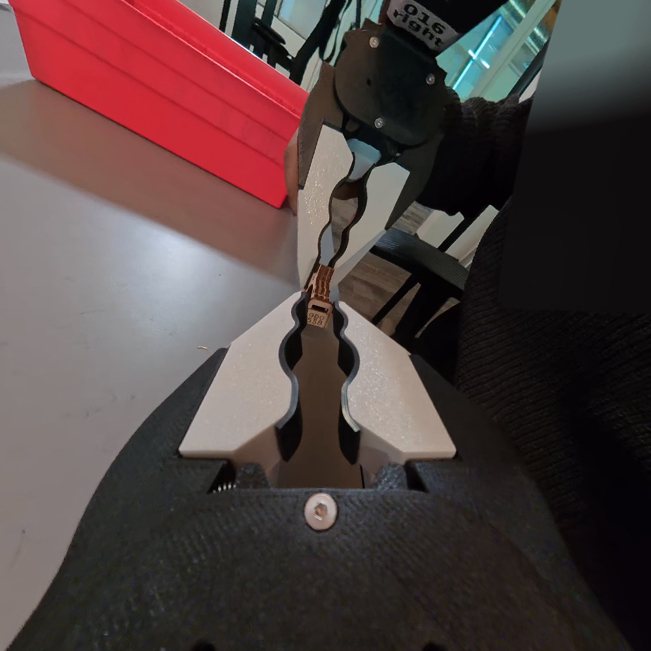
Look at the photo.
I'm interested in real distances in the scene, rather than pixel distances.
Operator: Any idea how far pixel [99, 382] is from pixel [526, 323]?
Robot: About 29.5 centimeters
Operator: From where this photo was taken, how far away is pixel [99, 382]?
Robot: About 13.9 centimeters
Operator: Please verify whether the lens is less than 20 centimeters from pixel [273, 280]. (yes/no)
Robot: No
